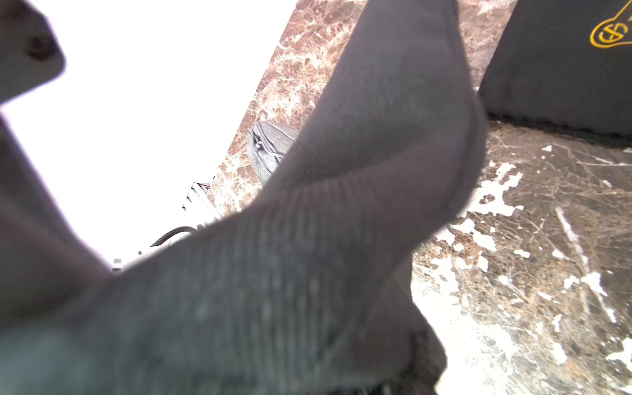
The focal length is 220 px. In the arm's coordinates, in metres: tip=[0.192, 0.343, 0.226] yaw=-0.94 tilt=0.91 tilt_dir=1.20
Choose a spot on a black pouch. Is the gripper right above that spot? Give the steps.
Black pouch: pixel (556, 84)
Where the gripper would land: (419, 285)
Gap right in the picture ≈ 0.154 m
Gap up in the picture ≈ 0.192 m
Picture right, in the arm's axes = (cos(yaw), sin(yaw)) = (cos(-0.94), sin(-0.94)) = (0.590, -0.808)
Picture up, in the arm's axes = (-sin(yaw), cos(yaw)) = (0.808, 0.590)
Move = gap right * picture right + gap up * picture up = 0.154 * (0.590, -0.808) + 0.192 * (0.808, 0.590) = (0.246, -0.011) m
New position = tip + move = (0.192, 0.343) + (0.246, -0.011) = (0.438, 0.332) m
Length of the move = sqrt(0.246^2 + (-0.011)^2) = 0.246 m
Lined up (within 0.02 m)? 0.246 >= 0.02, so no
